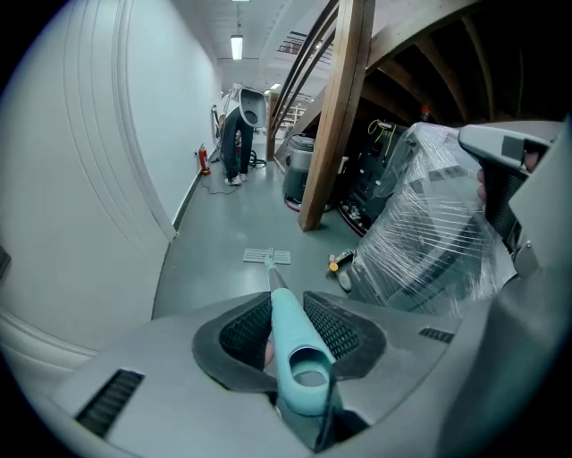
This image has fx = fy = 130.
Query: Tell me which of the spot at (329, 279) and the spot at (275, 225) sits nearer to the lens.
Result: the spot at (329, 279)
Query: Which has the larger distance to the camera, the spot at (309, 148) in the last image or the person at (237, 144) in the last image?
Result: the person at (237, 144) in the last image
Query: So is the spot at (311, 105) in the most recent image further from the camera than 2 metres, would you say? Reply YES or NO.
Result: NO
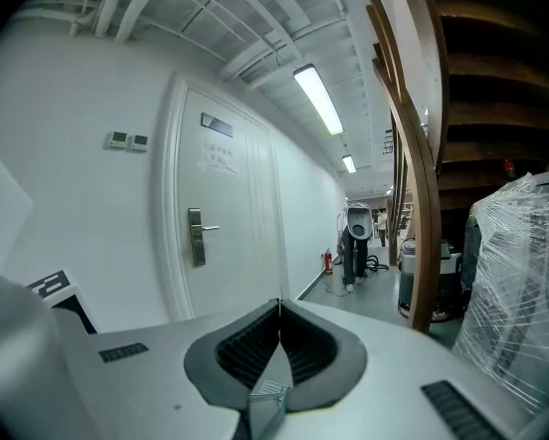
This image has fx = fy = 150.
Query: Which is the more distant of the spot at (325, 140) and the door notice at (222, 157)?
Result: the spot at (325, 140)
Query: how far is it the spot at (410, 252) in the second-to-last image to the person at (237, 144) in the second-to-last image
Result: 2.19 metres
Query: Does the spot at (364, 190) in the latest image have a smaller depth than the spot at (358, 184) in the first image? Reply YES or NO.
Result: NO
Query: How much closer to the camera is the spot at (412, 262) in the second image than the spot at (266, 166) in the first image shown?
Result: 1.64 metres
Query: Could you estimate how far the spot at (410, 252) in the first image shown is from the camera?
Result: 0.51 metres
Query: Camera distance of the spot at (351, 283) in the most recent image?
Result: 2.16 metres
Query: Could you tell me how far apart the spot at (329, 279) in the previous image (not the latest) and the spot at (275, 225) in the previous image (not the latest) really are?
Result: 0.78 metres
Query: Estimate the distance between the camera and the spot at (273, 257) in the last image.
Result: 1.62 metres
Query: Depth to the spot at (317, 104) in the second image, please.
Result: 1.59 metres
